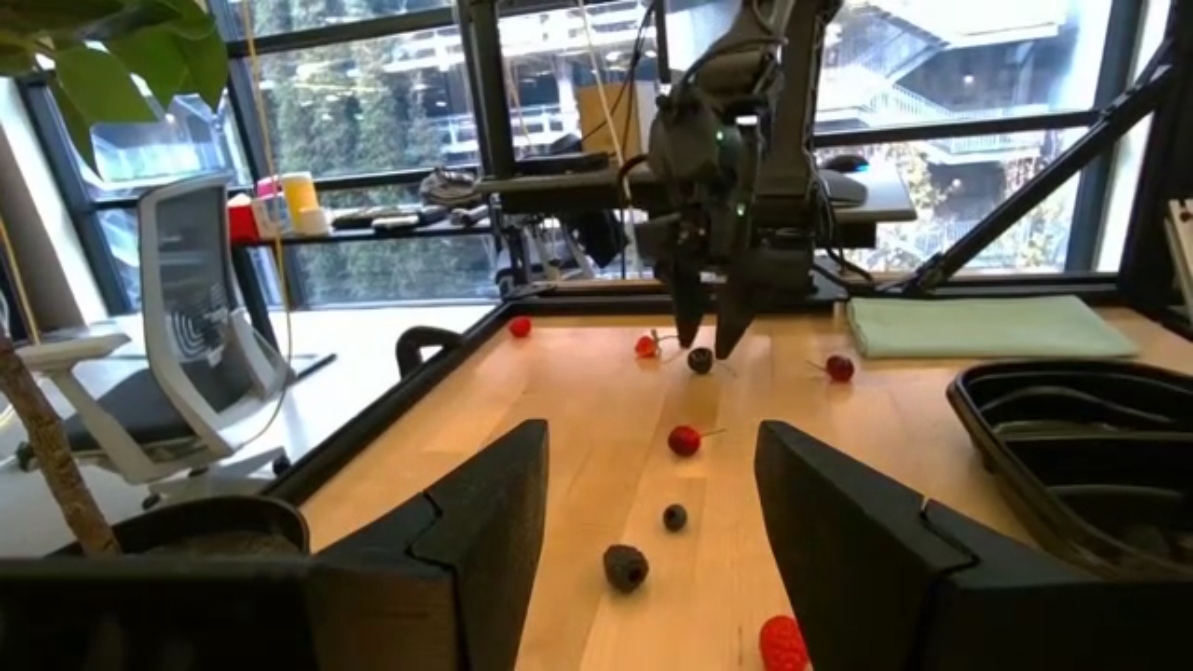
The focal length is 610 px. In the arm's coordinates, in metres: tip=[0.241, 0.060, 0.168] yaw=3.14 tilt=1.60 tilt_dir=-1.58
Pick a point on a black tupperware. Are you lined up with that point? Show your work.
Black tupperware: pixel (1078, 468)
Spot straight below the gripper: below the image
Gap right in the image: about 0.275 m
Gap up in the image: about 0.233 m
Image right, in the arm's axes = (cos(yaw), sin(yaw)) = (cos(3.14), sin(3.14)) = (-1.000, 0.002)
Image up, in the arm's axes = (-sin(yaw), cos(yaw)) = (-0.002, -1.000)
Move = gap right * image right + gap up * image up = 0.275 * (-1.000, 0.002) + 0.233 * (-0.002, -1.000) = (-0.275, -0.232) m
Target = tip + move = (0.241, 0.060) + (-0.275, -0.232) = (-0.034, -0.172) m
Length of the move = sqrt((-0.275)^2 + (-0.232)^2) = 0.360 m
Lined up (within 0.02 m)? 0.360 >= 0.02, so no
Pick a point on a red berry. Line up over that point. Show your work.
Red berry: pixel (780, 640)
Spot straight below the gripper: below the image
Gap right in the image: about 0.060 m
Gap up in the image: about 0.129 m
Image right, in the arm's axes = (cos(yaw), sin(yaw)) = (cos(3.14), sin(3.14)) = (-1.000, 0.002)
Image up, in the arm's axes = (-sin(yaw), cos(yaw)) = (-0.002, -1.000)
Move = gap right * image right + gap up * image up = 0.060 * (-1.000, 0.002) + 0.129 * (-0.002, -1.000) = (-0.060, -0.129) m
Target = tip + move = (0.241, 0.060) + (-0.060, -0.129) = (0.181, -0.069) m
Length of the move = sqrt((-0.060)^2 + (-0.129)^2) = 0.142 m
Lined up already (within 0.02 m)? 0.142 >= 0.02, so no
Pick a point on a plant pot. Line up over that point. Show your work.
Plant pot: pixel (243, 519)
Spot straight below the gripper: below the image
Gap right in the image: about -0.188 m
Gap up in the image: about 0.143 m
Image right, in the arm's axes = (cos(yaw), sin(yaw)) = (cos(3.14), sin(3.14)) = (-1.000, 0.002)
Image up, in the arm's axes = (-sin(yaw), cos(yaw)) = (-0.002, -1.000)
Move = gap right * image right + gap up * image up = -0.188 * (-1.000, 0.002) + 0.143 * (-0.002, -1.000) = (0.188, -0.143) m
Target = tip + move = (0.241, 0.060) + (0.188, -0.143) = (0.429, -0.083) m
Length of the move = sqrt(0.188^2 + (-0.143)^2) = 0.236 m
Lined up already (within 0.02 m)? 0.236 >= 0.02, so no
